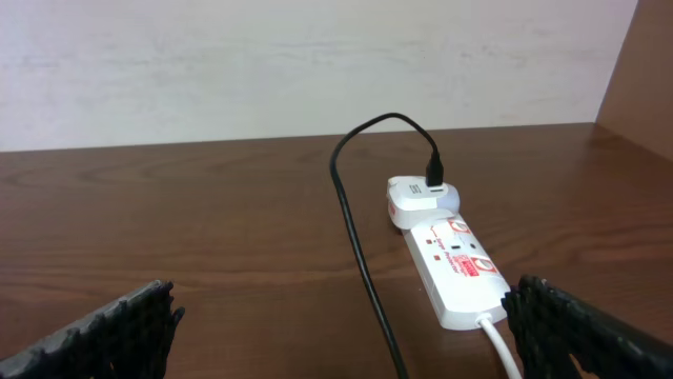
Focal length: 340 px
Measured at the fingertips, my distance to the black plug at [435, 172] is 28.0 cm.
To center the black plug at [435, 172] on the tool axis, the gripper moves 10.3 cm right and 5.9 cm down.
